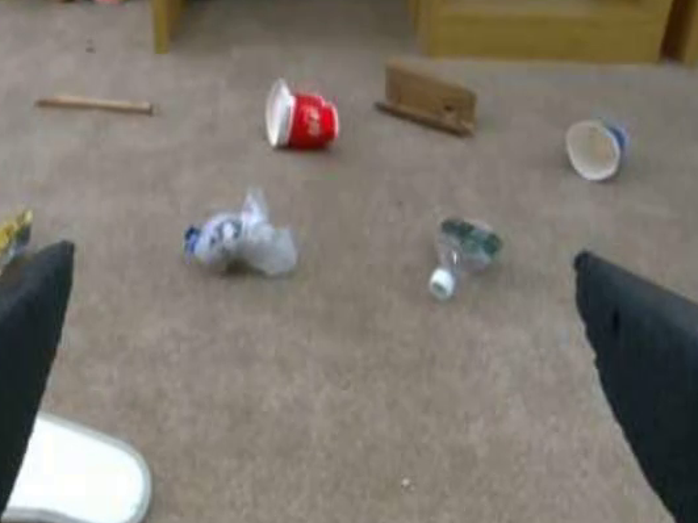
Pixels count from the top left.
point <80, 76> camera range (centimetres): 138
point <308, 459> camera range (centimetres): 68
point <331, 84> camera range (centimetres): 144
